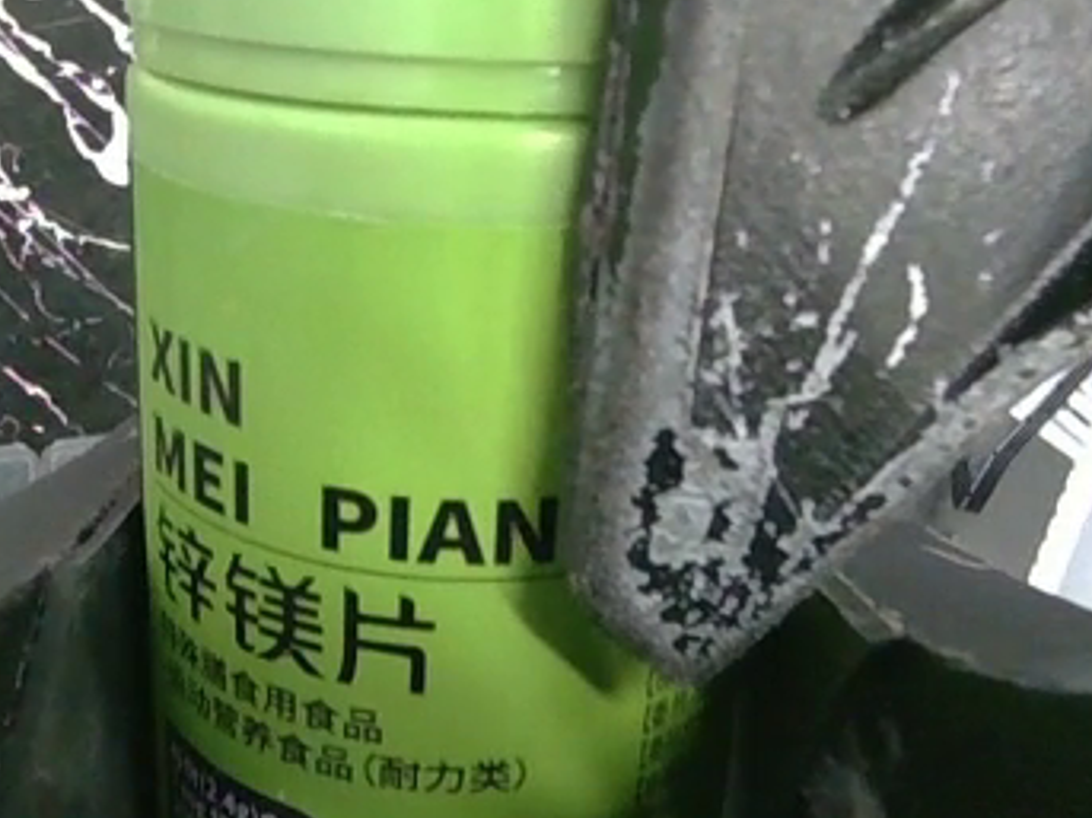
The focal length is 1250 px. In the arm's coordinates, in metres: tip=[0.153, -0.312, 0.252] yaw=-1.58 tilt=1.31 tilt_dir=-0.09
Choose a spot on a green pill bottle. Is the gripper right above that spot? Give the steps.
Green pill bottle: at (434, 787)
Going straight down, the gripper lands at: (447, 401)
Offset right in the picture: about -0.015 m
Offset up in the picture: about -0.043 m
Picture right, in the arm's axes = (cos(yaw), sin(yaw)) = (cos(-1.58), sin(-1.58)) = (-0.009, -1.000)
Picture up, in the arm's axes = (-sin(yaw), cos(yaw)) = (1.000, -0.009)
Move = offset right * picture right + offset up * picture up = -0.015 * (-0.009, -1.000) + (-0.043) * (1.000, -0.009) = (-0.043, 0.015) m
Target = tip + move = (0.153, -0.312) + (-0.043, 0.015) = (0.110, -0.297) m
Length of the move = sqrt((-0.043)^2 + 0.015^2) = 0.046 m
Lined up (within 0.02 m)? 0.046 >= 0.02, so no
